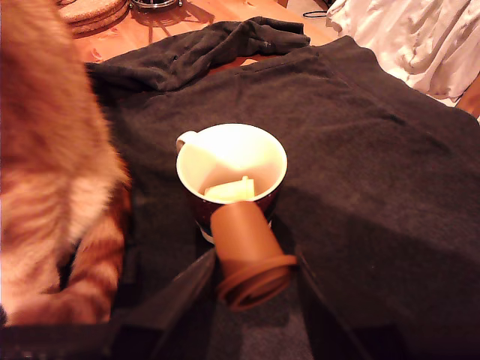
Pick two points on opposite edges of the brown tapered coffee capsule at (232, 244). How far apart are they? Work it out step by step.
True size ≈ 3.9 cm
Edge pixels: (211, 215), (271, 297)
Size in pixels = √((271 − 211)² + (297 − 215)²) = 102 px
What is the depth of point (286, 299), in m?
0.262
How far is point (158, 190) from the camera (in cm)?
32.8
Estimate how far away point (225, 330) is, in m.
0.248
